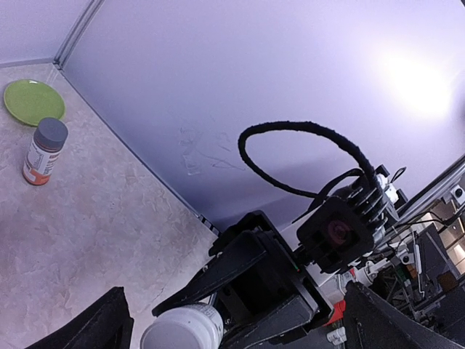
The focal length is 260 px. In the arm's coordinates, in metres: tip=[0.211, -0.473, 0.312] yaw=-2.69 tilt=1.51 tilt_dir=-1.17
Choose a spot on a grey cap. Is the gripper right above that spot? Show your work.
Grey cap: pixel (51, 134)
Where the gripper would land: (202, 319)
Offset right in the picture ~ -0.183 m
Offset up in the picture ~ 0.234 m
Picture right, in the arm's axes = (cos(yaw), sin(yaw)) = (cos(-2.69), sin(-2.69)) = (-0.900, -0.436)
Picture up, in the arm's axes = (-sin(yaw), cos(yaw)) = (0.436, -0.900)
Move = offset right * picture right + offset up * picture up = -0.183 * (-0.900, -0.436) + 0.234 * (0.436, -0.900) = (0.267, -0.131) m
New position = tip + move = (0.211, -0.473) + (0.267, -0.131) = (0.478, -0.604) m
Distance to move = sqrt(0.267**2 + (-0.131)**2) = 0.297 m
Lined up (within 0.02 m)? 0.297 >= 0.02, so no
